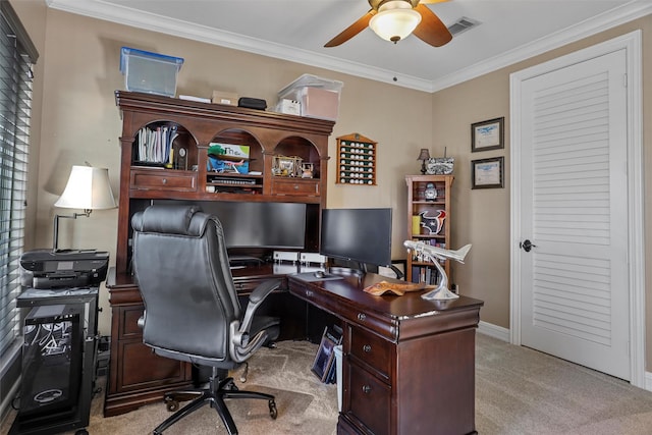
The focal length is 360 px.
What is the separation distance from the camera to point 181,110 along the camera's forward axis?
8.30ft

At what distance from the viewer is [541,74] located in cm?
312

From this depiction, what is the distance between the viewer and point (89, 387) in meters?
1.89

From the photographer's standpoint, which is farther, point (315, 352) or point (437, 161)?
point (437, 161)

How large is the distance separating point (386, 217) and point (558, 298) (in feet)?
6.31

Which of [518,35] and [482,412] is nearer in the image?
[482,412]

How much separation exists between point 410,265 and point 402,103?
1807 mm

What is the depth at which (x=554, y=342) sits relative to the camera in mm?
2982

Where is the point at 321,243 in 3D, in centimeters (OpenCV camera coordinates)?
(-4, 21, 277)

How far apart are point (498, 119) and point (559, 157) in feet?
2.33

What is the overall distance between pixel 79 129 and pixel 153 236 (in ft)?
4.83

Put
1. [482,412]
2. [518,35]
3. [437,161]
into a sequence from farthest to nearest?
[437,161]
[518,35]
[482,412]

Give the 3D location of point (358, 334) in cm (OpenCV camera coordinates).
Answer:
(16, 57, 175)

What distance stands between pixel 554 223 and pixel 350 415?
2359 millimetres

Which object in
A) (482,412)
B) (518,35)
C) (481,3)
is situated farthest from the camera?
(518,35)

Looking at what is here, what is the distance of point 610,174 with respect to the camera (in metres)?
2.66

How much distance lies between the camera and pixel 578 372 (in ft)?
8.80

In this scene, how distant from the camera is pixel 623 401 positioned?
88.5 inches

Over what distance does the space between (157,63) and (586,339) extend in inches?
149

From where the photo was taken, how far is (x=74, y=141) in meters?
2.57

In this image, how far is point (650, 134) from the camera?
96.7 inches

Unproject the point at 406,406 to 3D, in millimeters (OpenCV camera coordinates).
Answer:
(342, 799, 1509)

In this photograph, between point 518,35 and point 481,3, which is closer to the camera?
point 481,3
